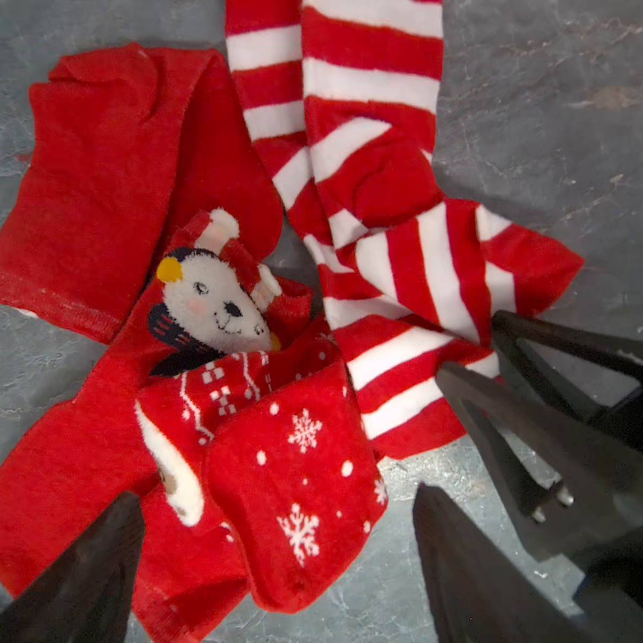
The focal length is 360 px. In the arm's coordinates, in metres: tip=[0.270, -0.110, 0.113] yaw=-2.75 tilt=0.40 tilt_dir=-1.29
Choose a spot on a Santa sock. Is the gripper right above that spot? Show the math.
Santa sock: pixel (143, 148)
Spot straight below the gripper: (269, 443)
Gap right in the picture ≈ -0.055 m
Gap up in the picture ≈ 0.115 m
Picture right, in the arm's axes = (cos(yaw), sin(yaw)) = (cos(-2.75), sin(-2.75)) = (-0.924, -0.382)
Picture up, in the arm's axes = (-sin(yaw), cos(yaw)) = (0.382, -0.924)
Move = gap right · picture right + gap up · picture up = -0.055 · (-0.924, -0.382) + 0.115 · (0.382, -0.924) = (0.095, -0.085) m
New position = tip + move = (0.270, -0.110) + (0.095, -0.085) = (0.365, -0.195) m
Distance to move = √(0.095² + (-0.085)²) = 0.127 m
Lined up (within 0.02 m)? 0.127 ≥ 0.02, so no
